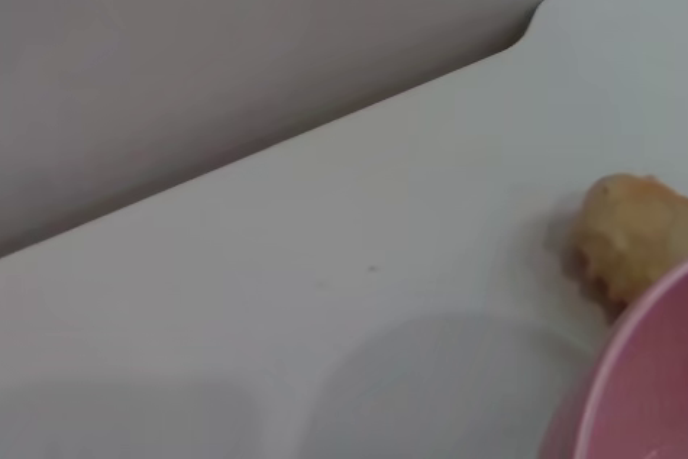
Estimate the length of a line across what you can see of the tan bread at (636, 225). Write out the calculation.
Actual size: about 4.8 cm
Edges: (586, 261), (679, 196)
Apparent size = sqrt((679 - 586)^2 + (261 - 196)^2) = 113 px
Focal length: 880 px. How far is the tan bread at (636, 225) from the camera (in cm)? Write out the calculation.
Distance = focal length * actual size / apparent size = 880 * 4.8 / 113 = 37.4 cm
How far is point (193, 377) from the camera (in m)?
0.343
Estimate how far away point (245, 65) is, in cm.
41.0
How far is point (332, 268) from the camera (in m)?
0.381
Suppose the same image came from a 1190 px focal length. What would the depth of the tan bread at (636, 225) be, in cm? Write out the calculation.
Distance = focal length * actual size / apparent size = 1190 * 4.8 / 113 = 50.5 cm
